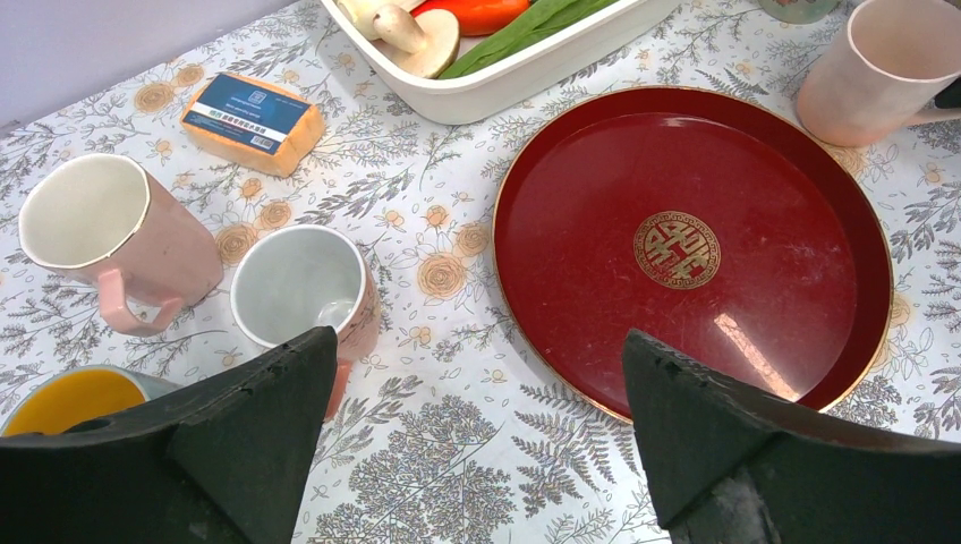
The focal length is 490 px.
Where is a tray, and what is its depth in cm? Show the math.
Pixel: (689, 229)
Edge pixels: (496, 260), (884, 240)
Span in pixels = √((884 - 496)² + (260 - 240)²) = 389 px
Real span ≈ 30.0 cm
Depth = focal length · real span / span in pixels = 490 · 30.0 / 389 = 37.8 cm
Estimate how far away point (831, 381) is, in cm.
34.5
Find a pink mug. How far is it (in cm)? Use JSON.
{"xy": [889, 44], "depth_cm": 39.5}
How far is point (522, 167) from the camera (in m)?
0.416
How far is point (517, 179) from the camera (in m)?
0.412
